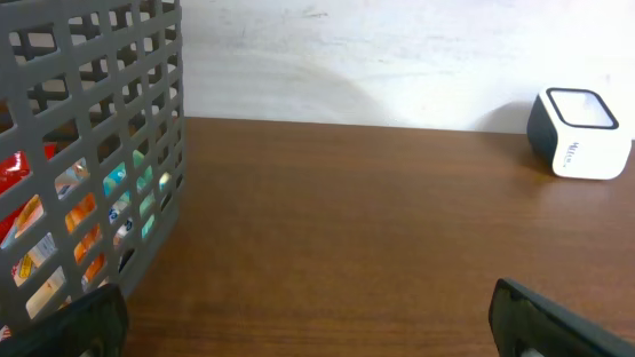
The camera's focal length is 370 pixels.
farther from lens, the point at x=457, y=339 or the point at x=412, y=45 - the point at x=412, y=45
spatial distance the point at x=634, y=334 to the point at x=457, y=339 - 0.140 m
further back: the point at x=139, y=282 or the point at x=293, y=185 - the point at x=293, y=185
